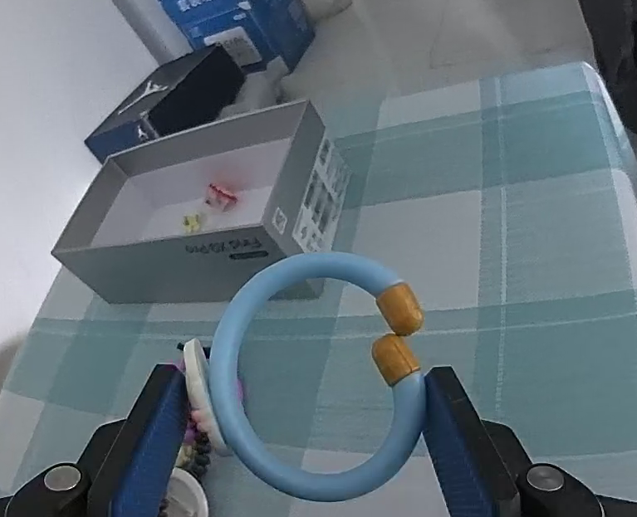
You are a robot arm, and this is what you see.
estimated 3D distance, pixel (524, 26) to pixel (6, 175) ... 128.2 cm
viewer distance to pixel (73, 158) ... 113.3 cm
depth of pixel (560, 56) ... 98.1 cm
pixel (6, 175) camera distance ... 98.1 cm
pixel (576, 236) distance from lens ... 22.6 cm
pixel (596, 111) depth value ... 26.4 cm
